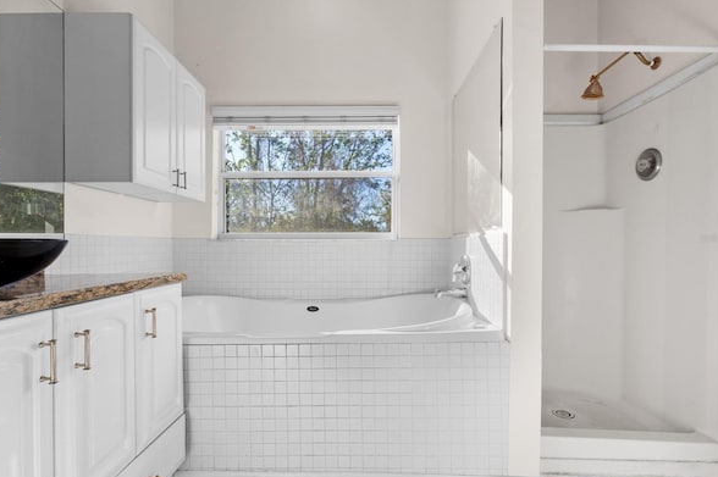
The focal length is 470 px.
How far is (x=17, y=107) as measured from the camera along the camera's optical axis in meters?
1.56

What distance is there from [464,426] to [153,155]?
69.3 inches

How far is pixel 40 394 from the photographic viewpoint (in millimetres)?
1007

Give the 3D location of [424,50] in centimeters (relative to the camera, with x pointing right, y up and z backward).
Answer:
(44, 127, -316)

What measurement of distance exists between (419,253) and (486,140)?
1.09m

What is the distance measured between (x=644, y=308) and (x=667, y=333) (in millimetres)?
237

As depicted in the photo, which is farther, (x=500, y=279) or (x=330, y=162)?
(x=330, y=162)

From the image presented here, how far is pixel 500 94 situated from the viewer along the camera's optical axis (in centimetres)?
203

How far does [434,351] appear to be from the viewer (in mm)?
1871

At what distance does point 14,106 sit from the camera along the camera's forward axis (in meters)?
1.53

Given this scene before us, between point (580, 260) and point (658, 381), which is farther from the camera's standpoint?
point (580, 260)

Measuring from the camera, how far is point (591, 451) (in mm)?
1934

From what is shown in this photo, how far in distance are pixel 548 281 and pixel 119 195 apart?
2.49 metres

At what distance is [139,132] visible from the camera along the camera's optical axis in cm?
195

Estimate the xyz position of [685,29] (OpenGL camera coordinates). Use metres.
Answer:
(1.50, 0.96, -2.16)

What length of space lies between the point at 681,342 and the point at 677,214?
597mm

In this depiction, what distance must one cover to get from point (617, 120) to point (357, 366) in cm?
211

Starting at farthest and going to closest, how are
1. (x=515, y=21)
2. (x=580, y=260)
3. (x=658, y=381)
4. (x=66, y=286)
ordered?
(x=580, y=260)
(x=658, y=381)
(x=515, y=21)
(x=66, y=286)

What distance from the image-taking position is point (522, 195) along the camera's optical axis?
73.8 inches

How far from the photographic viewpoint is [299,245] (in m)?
3.14

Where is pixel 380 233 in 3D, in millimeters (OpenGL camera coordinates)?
(148, 34, -3244)

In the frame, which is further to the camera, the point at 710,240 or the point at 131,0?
the point at 131,0

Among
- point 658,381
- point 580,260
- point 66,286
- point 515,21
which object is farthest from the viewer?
point 580,260
